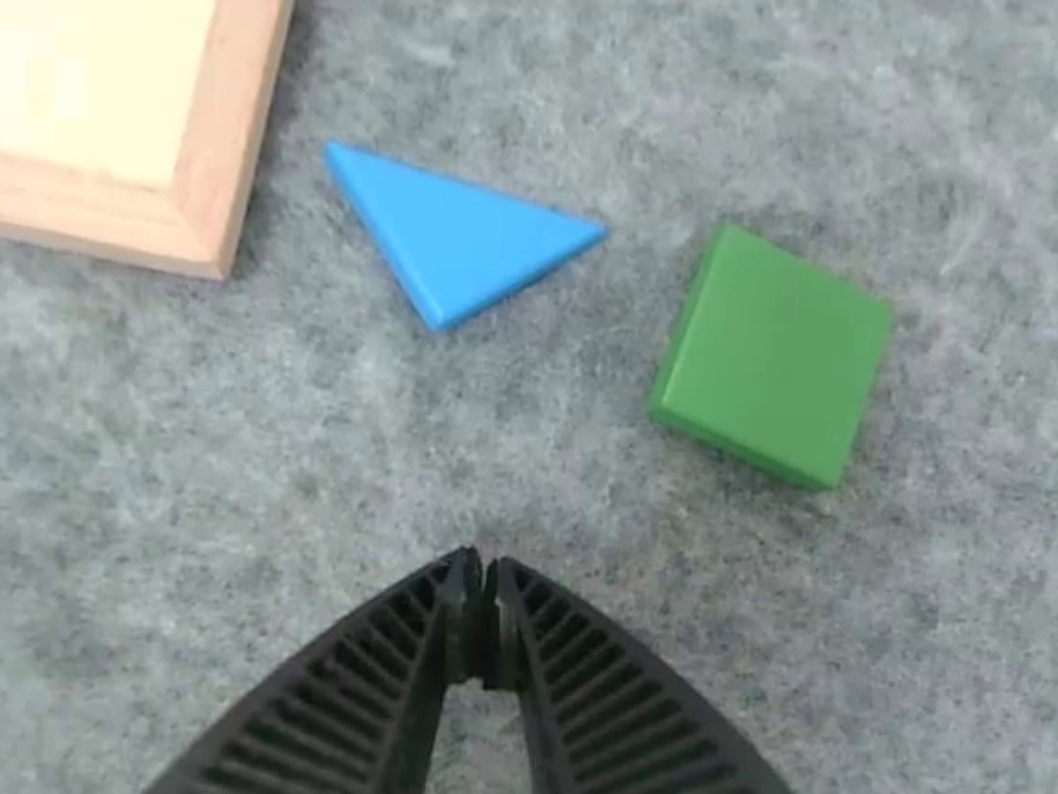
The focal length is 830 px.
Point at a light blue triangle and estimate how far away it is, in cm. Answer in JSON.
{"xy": [457, 241], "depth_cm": 13.6}
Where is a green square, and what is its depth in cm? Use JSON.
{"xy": [775, 350], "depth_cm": 14.3}
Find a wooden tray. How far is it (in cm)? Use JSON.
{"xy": [233, 158], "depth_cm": 12.9}
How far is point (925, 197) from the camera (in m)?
0.164
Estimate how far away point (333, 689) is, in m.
0.098
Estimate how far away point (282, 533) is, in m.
0.133
